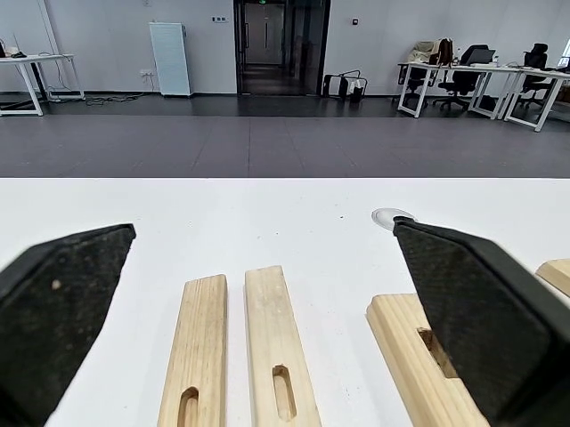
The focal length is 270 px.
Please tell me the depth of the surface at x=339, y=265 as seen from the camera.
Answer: It's 0.308 metres away.
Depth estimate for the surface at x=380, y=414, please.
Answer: Looks like 0.176 metres.
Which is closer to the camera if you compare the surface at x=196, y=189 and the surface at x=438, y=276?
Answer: The surface at x=438, y=276 is nearer.
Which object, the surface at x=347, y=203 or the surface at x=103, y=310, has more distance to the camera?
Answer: The surface at x=347, y=203 is deeper.
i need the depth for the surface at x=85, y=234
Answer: I'd say 0.073 metres.
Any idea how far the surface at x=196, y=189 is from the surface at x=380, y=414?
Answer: They're about 0.392 metres apart.
